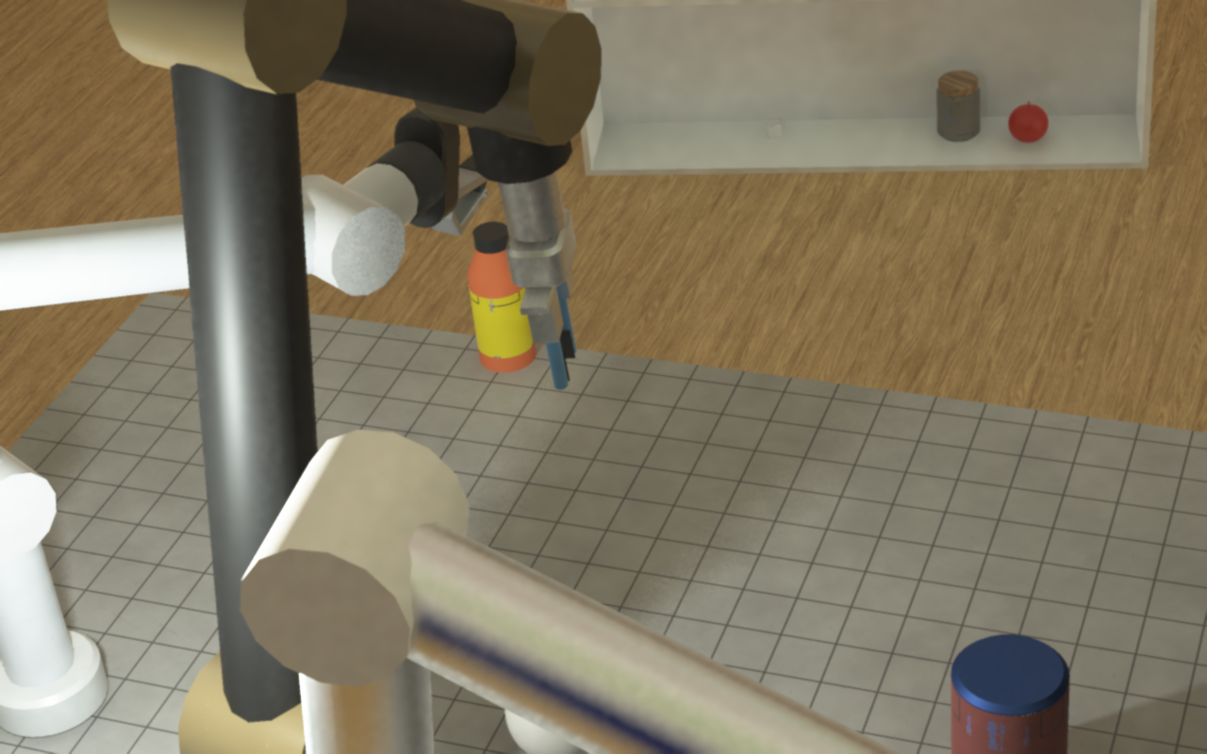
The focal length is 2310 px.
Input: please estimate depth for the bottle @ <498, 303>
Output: ~193 centimetres
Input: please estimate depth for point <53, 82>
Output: ~411 centimetres
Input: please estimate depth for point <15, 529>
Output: ~155 centimetres
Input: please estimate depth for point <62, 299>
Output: ~148 centimetres
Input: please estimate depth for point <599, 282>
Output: ~341 centimetres
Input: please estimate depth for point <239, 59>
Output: ~121 centimetres
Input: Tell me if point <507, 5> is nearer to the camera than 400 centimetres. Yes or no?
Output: Yes
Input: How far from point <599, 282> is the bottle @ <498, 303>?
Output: ~149 centimetres
